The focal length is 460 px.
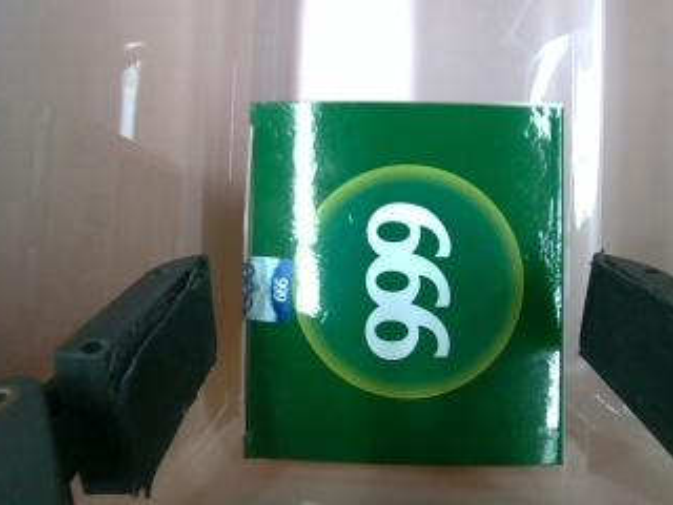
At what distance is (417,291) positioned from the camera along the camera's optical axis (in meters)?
0.11

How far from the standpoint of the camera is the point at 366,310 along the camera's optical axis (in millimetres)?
107

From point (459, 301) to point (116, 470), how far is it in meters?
0.07

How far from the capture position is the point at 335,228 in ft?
0.35

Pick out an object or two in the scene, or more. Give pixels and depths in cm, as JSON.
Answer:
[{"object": "green box", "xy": [406, 285], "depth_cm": 10.6}]

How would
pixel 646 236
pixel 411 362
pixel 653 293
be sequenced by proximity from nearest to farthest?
pixel 653 293, pixel 411 362, pixel 646 236

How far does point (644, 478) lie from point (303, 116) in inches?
7.62

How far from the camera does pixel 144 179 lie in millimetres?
191

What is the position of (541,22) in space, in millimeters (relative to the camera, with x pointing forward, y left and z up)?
(183, -84, 95)

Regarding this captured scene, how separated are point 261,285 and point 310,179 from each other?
27 mm

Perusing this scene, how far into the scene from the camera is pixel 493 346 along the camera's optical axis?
0.10 m

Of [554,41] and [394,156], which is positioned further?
[554,41]

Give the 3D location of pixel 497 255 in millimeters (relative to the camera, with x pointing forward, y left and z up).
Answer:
(105, -37, -1)

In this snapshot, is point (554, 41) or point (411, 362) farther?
point (554, 41)

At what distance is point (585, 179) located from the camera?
0.597 feet

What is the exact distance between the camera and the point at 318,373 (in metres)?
0.10

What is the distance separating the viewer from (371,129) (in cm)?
10.7
